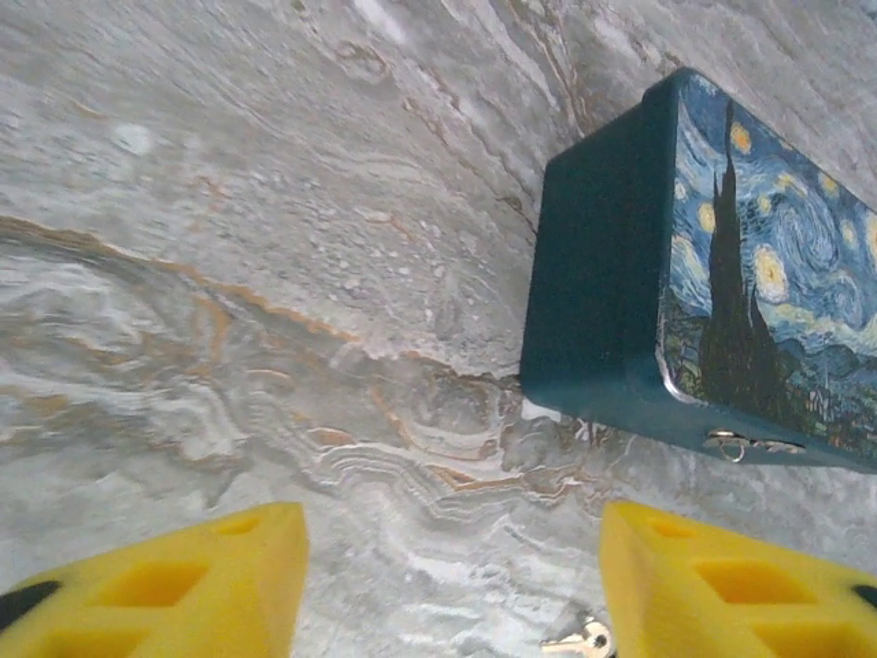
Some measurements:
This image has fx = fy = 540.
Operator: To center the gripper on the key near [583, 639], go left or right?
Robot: right
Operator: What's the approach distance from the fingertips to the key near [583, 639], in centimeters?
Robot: 7.8 centimeters
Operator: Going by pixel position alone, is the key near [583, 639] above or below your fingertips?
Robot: below
